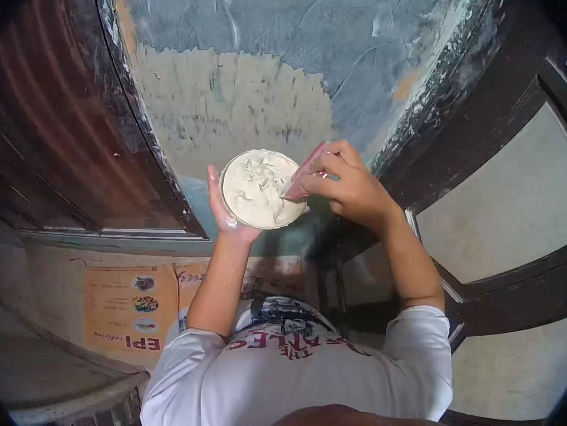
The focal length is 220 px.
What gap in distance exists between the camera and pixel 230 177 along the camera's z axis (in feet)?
1.164

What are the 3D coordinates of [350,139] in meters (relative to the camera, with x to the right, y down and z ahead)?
(0.168, -0.184, 0.507)

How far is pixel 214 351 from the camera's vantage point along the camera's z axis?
0.921ft

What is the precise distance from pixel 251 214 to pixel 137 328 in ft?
5.099

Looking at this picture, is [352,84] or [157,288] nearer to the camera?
[352,84]

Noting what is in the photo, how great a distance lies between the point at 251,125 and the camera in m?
0.448

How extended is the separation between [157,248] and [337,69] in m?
1.283

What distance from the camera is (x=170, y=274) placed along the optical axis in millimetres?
1341

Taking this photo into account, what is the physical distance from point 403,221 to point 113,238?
144.2 centimetres

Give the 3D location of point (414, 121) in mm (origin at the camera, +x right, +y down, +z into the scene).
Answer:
(285, -199, 381)

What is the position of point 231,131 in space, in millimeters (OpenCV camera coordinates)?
(-118, -184, 462)

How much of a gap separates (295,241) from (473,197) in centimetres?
114.4

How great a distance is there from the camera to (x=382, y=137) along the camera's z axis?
0.489 m

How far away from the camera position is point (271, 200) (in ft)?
1.172

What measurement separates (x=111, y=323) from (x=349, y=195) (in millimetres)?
1831

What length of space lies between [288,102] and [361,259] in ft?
2.236

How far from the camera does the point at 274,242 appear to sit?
142.9 cm

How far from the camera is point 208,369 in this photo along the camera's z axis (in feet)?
0.748

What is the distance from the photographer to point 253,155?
1.259 feet
